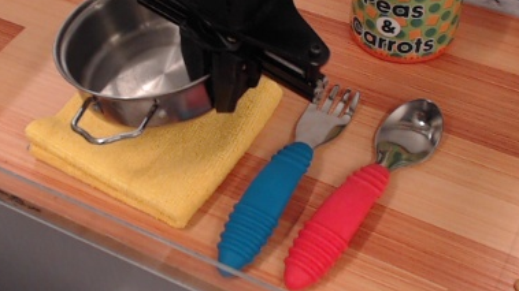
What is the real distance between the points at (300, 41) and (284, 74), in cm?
2.2
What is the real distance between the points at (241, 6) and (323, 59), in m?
0.042
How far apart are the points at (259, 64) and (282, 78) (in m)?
0.013
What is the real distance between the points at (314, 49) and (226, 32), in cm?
4.8
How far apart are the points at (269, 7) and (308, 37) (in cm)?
2.4
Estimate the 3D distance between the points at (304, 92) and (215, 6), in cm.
5.6
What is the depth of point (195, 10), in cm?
36.7
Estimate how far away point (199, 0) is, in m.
0.361
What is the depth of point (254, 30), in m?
0.360
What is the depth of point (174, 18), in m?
0.395
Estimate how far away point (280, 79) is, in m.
0.378
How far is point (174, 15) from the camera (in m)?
0.394
